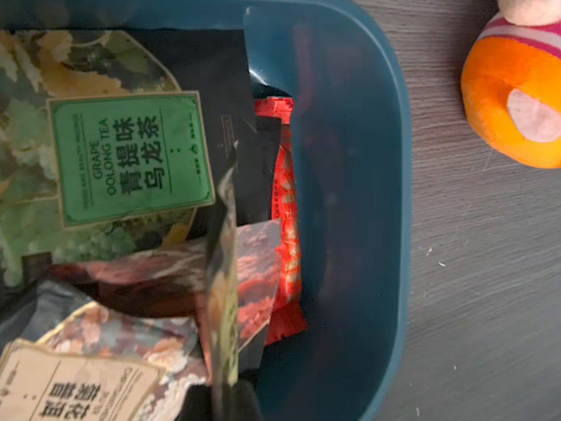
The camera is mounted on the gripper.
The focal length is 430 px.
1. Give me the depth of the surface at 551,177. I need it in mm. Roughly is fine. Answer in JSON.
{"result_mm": 382}
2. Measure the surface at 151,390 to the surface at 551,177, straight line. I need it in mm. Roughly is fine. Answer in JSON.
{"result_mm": 360}
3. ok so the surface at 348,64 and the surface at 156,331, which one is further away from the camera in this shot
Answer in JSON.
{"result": "surface at 348,64"}
